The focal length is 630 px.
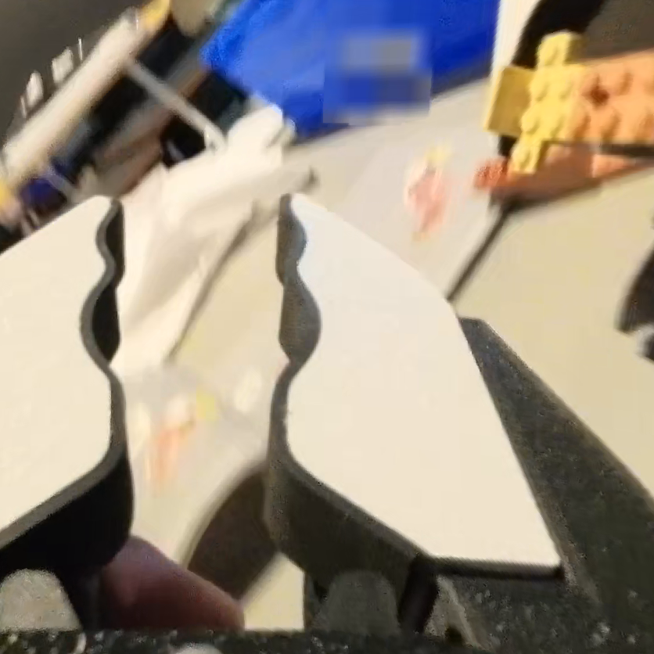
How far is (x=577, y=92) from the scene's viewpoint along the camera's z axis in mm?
144

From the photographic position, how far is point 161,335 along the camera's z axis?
0.412 metres

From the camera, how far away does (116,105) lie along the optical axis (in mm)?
2414

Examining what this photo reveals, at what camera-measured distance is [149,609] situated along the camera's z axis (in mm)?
111

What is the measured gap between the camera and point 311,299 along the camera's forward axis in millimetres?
98

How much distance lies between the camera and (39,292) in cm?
9.0

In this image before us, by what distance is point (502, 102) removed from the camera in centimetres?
15.8

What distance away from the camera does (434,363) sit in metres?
0.090
